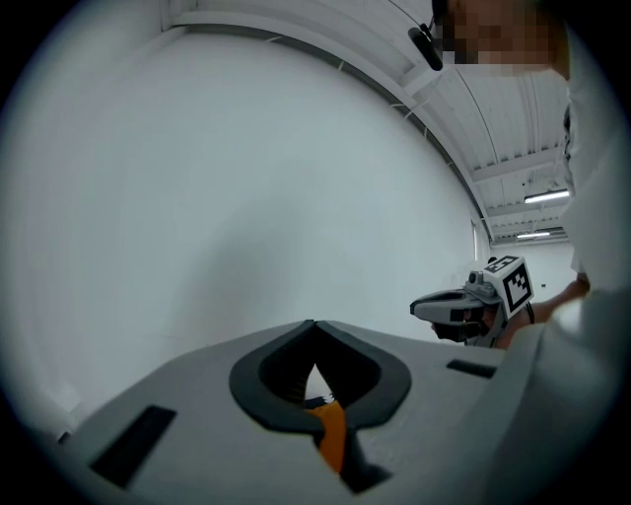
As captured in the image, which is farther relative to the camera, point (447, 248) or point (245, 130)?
point (447, 248)

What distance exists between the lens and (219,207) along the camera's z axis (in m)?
0.412

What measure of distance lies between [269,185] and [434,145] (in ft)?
6.810

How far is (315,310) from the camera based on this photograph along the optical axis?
519 mm

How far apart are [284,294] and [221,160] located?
1.676 feet

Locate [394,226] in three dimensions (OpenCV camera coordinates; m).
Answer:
(0.452, -0.143, 0.734)

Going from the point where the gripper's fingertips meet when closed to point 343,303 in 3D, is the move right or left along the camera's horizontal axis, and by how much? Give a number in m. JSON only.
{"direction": "right", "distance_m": 0.122}

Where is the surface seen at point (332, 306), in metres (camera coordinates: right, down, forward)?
(0.083, 0.206, 0.548)

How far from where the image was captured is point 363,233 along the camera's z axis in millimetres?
635

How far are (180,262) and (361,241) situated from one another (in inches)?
26.25

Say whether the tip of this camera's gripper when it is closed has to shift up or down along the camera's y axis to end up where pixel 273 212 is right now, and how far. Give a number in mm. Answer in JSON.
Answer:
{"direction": "up", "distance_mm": 189}

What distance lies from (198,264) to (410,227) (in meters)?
1.048

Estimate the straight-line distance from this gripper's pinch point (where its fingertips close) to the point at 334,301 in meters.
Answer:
0.471

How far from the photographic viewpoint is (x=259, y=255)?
0.457m

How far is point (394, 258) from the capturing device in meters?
0.714

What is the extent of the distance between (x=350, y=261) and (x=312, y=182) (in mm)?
352

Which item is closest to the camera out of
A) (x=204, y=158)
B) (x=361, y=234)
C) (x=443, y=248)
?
(x=204, y=158)

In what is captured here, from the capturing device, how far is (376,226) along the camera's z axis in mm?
673

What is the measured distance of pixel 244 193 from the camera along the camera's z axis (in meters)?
0.446

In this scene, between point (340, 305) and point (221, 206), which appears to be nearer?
point (221, 206)

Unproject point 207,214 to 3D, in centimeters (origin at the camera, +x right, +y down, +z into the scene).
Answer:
(-31.8, -11.8, 39.7)

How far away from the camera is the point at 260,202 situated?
467 millimetres

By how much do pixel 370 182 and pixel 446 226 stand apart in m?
0.990

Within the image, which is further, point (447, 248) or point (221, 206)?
point (447, 248)

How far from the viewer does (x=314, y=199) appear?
549mm

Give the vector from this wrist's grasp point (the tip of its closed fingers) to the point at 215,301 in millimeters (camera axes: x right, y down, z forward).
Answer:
(-297, 94, 283)

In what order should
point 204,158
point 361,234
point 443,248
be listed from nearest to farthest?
1. point 204,158
2. point 361,234
3. point 443,248
